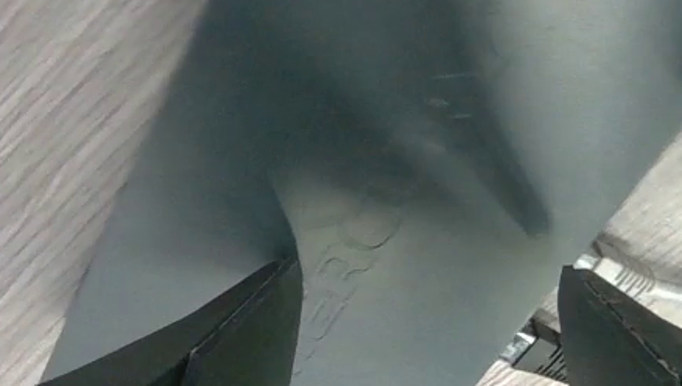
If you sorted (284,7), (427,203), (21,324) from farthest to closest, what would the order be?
(21,324)
(427,203)
(284,7)

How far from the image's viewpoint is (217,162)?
5.54 inches

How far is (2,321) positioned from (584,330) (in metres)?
0.153

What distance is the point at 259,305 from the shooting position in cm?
12.0

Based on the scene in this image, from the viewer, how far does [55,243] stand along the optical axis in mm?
180

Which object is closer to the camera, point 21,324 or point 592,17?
point 592,17

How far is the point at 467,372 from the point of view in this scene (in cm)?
17.4

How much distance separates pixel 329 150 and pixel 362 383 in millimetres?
68

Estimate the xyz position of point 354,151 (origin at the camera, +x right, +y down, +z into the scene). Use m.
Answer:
(0.003, -0.008, 0.140)

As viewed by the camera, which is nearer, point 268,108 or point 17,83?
point 268,108

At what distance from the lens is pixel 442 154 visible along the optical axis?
0.141 meters

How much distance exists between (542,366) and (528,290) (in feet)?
0.126

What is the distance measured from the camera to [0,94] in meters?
0.159

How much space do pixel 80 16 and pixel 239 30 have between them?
0.143 ft

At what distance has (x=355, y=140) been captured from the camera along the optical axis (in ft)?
0.456

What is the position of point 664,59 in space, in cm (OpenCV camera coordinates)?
(6.6, -2.7, 13.0)

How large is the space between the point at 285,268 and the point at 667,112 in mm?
87

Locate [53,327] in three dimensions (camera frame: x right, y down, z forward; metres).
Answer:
(-0.076, 0.036, 0.194)

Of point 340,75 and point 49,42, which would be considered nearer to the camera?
point 340,75

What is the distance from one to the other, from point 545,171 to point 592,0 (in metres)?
0.038

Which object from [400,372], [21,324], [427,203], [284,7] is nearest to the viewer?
[284,7]

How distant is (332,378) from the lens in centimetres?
17.3

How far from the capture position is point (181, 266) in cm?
15.4
